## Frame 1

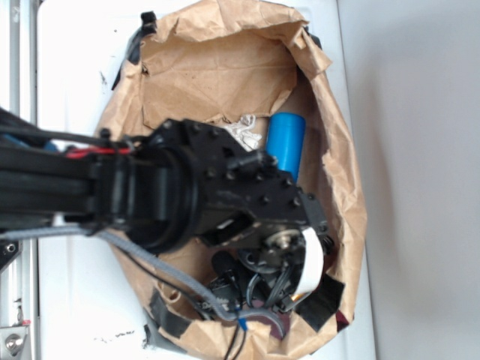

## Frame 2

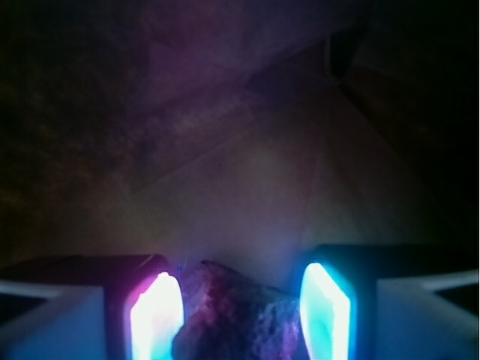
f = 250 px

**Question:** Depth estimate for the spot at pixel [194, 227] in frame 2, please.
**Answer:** 7.7 cm

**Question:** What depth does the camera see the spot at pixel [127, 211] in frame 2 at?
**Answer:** 8.0 cm

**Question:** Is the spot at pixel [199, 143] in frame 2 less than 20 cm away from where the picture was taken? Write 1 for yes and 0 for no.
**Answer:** 1

